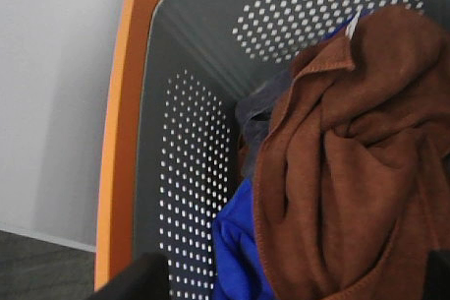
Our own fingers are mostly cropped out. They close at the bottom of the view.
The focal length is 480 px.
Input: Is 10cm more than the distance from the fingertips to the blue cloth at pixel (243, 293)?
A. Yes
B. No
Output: B.
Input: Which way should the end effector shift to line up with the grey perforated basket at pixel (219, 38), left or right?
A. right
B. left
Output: B.
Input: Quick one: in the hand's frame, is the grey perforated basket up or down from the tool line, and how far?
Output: 1.9cm up
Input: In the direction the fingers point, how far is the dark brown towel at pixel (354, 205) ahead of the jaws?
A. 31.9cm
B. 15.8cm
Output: B.
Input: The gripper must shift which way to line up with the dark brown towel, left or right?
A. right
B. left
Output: A.
